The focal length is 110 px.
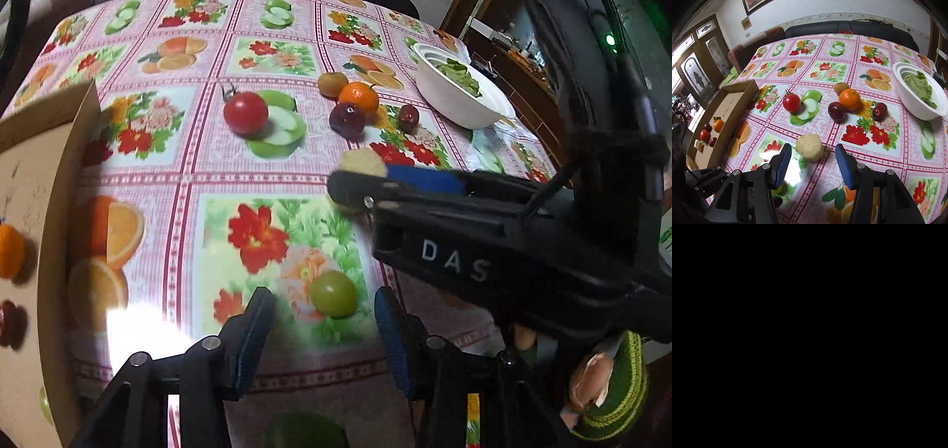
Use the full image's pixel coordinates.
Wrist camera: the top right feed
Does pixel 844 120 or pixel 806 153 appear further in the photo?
pixel 844 120

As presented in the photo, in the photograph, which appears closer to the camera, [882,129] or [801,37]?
[882,129]

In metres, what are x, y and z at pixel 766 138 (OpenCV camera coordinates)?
(-0.081, 0.035, 0.170)

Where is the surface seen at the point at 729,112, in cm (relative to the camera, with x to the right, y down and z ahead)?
(-23.7, -1.9, 23.2)

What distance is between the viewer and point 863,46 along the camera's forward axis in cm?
26.1

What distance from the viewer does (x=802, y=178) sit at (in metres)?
0.123

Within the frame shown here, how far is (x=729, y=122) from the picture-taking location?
0.175 m

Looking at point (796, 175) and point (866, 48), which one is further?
point (866, 48)

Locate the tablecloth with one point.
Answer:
(844, 72)

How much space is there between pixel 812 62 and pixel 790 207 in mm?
336

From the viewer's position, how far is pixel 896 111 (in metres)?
0.149

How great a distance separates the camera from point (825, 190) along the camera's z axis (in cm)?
10.9

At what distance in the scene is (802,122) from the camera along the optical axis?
0.176 m

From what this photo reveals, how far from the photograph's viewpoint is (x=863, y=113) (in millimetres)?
163

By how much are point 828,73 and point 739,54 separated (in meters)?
1.280

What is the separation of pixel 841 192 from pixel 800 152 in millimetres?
73

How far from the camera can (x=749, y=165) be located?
0.144 m

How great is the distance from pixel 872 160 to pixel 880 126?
5.8 centimetres
